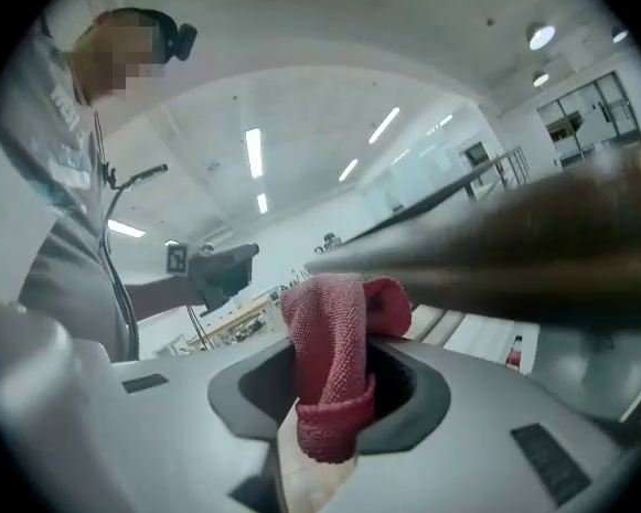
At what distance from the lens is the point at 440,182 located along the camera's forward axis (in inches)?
148.15

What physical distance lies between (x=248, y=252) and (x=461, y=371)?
0.378 m

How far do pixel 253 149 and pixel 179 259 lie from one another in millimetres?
2657

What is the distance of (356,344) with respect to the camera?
9.3 cm

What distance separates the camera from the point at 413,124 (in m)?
3.759

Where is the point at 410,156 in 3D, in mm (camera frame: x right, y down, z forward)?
(2764, -3088, 4205)

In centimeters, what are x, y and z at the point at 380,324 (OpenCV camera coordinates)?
(4.4, 5.2, 11.6)

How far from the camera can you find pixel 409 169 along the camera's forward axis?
4472 mm

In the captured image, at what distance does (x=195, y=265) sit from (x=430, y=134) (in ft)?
18.089

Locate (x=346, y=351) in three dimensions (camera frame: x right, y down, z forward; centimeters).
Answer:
(1.5, 5.7, 9.2)

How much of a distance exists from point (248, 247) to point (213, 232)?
6.081m

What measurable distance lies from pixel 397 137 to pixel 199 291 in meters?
6.602

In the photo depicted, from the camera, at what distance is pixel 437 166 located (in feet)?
11.855

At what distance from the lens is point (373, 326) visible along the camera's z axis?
0.381ft

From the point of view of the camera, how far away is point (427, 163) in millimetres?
3851

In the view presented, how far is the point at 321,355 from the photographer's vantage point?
3.91 inches

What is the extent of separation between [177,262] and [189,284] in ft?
0.173

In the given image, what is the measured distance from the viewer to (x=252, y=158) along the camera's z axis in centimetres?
242.9
